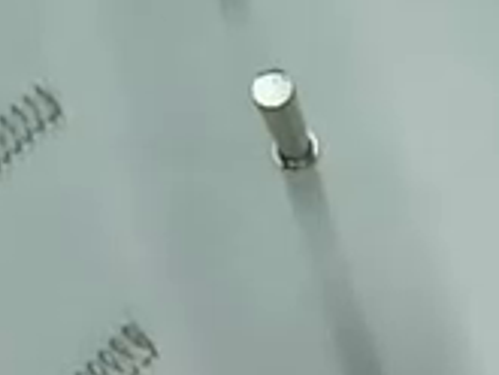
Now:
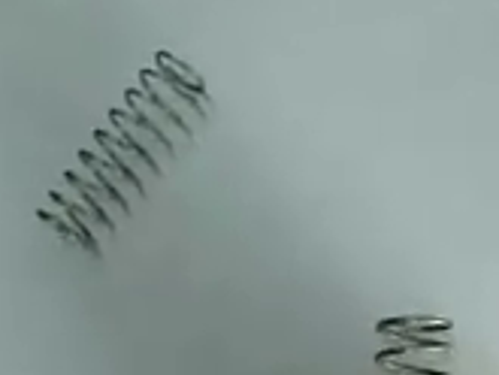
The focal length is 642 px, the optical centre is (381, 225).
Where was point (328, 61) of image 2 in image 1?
[144, 112]
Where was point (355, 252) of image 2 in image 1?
[114, 242]
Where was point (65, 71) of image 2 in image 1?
out of view
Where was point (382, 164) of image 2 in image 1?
[148, 193]
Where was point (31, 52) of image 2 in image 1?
out of view
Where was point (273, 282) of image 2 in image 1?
[66, 244]
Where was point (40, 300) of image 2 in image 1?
out of view
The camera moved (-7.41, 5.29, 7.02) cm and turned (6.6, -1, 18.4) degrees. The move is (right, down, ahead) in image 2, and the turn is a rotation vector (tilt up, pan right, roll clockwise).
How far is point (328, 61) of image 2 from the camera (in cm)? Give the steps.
Same point in image 1: (144, 112)
Lens distortion: too large to triangulate
Estimated depth ≈ 15.4 cm
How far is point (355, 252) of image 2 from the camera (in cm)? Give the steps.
Same point in image 1: (114, 242)
Lens distortion: too large to triangulate
Estimated depth ≈ 14.0 cm
